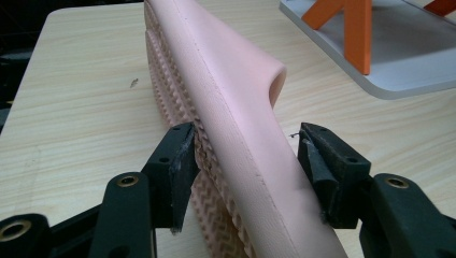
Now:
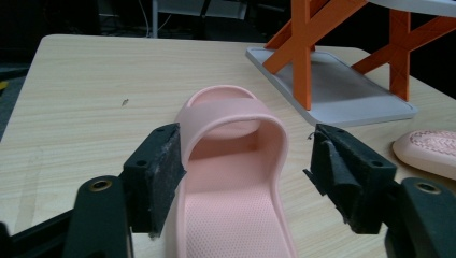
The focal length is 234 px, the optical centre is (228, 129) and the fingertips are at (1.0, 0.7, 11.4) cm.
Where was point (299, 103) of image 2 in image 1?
[353, 66]
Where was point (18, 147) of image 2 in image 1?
[15, 149]
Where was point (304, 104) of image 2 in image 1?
[361, 67]
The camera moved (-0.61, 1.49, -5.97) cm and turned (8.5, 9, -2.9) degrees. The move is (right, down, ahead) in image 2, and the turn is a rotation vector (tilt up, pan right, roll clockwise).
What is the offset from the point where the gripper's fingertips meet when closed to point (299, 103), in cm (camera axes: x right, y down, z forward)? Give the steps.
In image 1: (353, 66)
Lens distortion: small
Corrected for the turn = (353, 66) rotated by (-8.5, -9, 2.9) degrees = (308, 110)
Parallax in x = 308 - 299 = 9 px, too small to triangulate
Depth ≈ 35.1 cm
Right of the camera = (x - centre x) · depth / focal length = (299 - 228) · 35.1 / 234 = 10.7 cm
Down from the camera = (y - centre y) · depth / focal length = (103 - 129) · 35.1 / 234 = -3.9 cm
Offset = (right, down, depth) - fingertips = (10.7, -3.9, 35.1) - (1.0, 0.7, 11.4) = (9.7, -4.6, 23.7) cm
If I closed now, would that point be between the fingertips? no
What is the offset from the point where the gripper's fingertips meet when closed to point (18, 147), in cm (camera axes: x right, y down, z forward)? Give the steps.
In image 1: (15, 149)
Lens distortion: small
Corrected for the turn = (15, 149) rotated by (-8.5, -9, 2.9) degrees = (-73, 178)
Parallax in x = -73 - 18 = -91 px
Pixels from centre = -73 - 228 = -301 px
Depth = (focal length · move right - pixels from centre · move ahead) / parallax = (234 · (-0.61) - (-301) · (-5.97)) / (-91) = (-142.74 - 1796.97) / (-91) = -1939.71 / (-91) = 21.3 cm
Right of the camera = (x - centre x) · depth / focal length = (18 - 228) · 21.3 / 234 = -19.1 cm
Down from the camera = (y - centre y) · depth / focal length = (147 - 129) · 21.3 / 234 = 1.6 cm
Offset = (right, down, depth) - fingertips = (-19.1, 1.6, 21.3) - (1.0, 0.7, 11.4) = (-20.1, 0.9, 9.9) cm
If I closed now, would that point be between the fingertips? no
